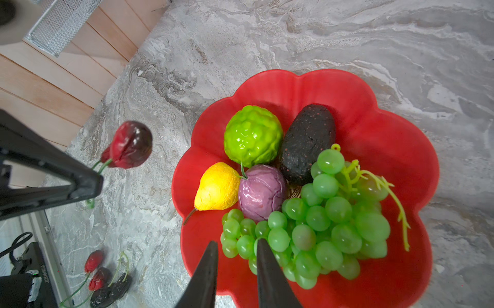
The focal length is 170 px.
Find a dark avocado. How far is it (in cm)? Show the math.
Location: (309, 137)
Edge pixels: (286, 179), (327, 108)
Size in the image = √((327 − 286)² + (179 − 108)²) = 82 px
True size ≈ 8.4 cm
Distance from the camera = focal length × true size ÷ size in the image = 170 × 8.4 ÷ 82 = 17.4 cm
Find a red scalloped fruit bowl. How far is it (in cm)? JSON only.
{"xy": [378, 138], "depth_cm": 16.5}
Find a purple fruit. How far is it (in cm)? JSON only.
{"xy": [263, 189], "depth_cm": 17.2}
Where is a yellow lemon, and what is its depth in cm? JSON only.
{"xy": [217, 196], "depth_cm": 19.5}
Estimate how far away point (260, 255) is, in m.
0.081
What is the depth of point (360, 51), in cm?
24.3
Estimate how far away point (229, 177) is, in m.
0.199
